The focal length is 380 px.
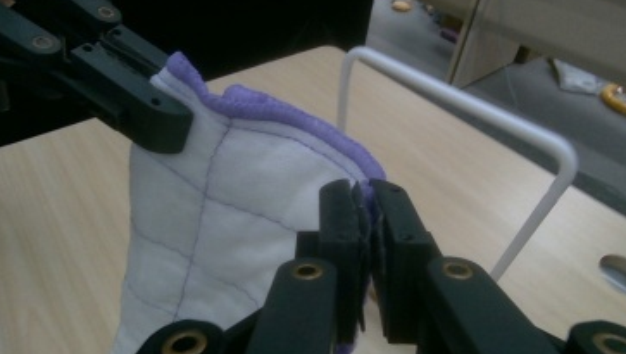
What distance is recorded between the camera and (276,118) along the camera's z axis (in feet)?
0.357

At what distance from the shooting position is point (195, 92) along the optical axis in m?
0.127

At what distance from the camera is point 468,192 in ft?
1.390

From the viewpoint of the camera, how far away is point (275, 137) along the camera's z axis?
0.367 feet

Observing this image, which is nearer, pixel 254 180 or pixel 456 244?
pixel 254 180

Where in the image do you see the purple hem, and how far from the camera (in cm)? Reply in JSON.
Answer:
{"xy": [304, 120], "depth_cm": 10.8}

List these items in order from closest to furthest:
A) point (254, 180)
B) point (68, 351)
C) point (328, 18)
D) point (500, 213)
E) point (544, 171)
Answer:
1. point (254, 180)
2. point (68, 351)
3. point (500, 213)
4. point (544, 171)
5. point (328, 18)

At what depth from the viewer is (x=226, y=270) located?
15.0cm

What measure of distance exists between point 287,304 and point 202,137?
7.7cm

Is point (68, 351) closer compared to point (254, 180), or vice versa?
point (254, 180)

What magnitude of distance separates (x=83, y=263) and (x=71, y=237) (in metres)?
0.035

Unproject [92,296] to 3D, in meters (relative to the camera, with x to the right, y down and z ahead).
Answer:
(-0.184, 0.100, 0.315)

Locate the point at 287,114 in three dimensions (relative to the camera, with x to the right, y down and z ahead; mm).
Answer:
(-7, -18, 108)

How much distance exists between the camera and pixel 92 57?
4.61 inches

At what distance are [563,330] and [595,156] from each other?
154.3 centimetres

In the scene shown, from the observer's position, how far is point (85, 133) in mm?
460

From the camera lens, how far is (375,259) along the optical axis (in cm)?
8.6

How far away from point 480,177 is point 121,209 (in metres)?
0.400
